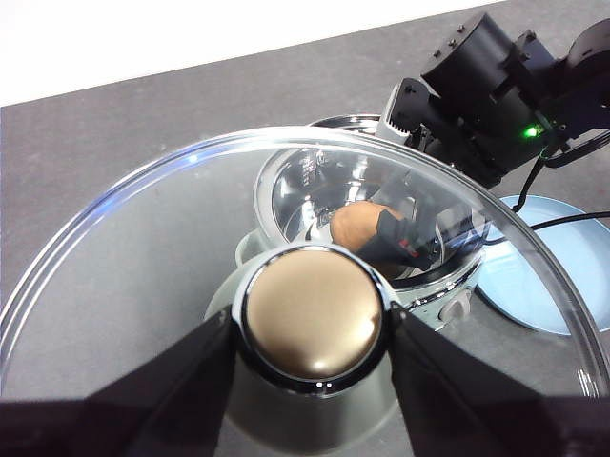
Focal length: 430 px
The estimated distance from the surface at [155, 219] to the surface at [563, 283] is 43.0 centimeters.
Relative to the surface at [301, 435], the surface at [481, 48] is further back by 18.3 centimeters.
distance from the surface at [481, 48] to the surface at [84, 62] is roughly 68.4 centimeters
